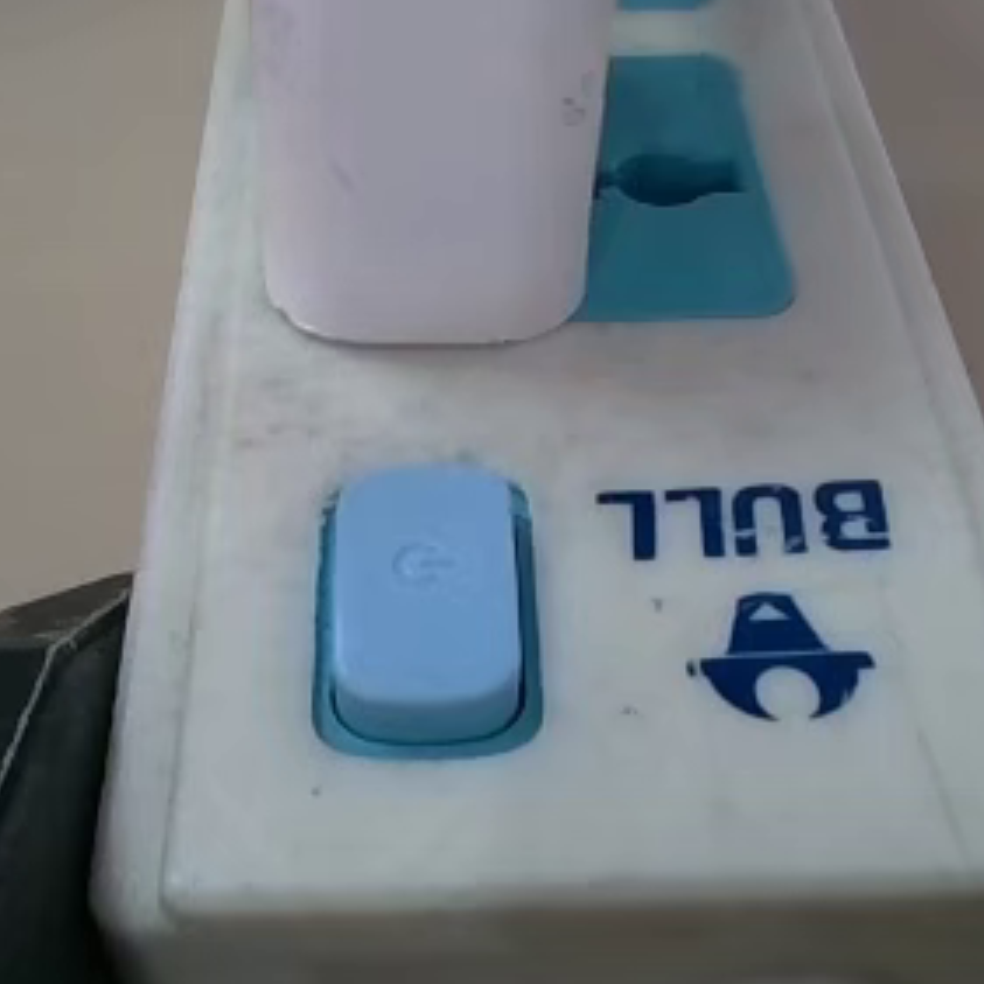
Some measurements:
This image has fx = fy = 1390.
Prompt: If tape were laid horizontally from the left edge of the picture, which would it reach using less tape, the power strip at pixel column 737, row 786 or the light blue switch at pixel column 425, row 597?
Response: the light blue switch

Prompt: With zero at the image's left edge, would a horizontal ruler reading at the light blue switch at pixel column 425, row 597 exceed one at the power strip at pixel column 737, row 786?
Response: no

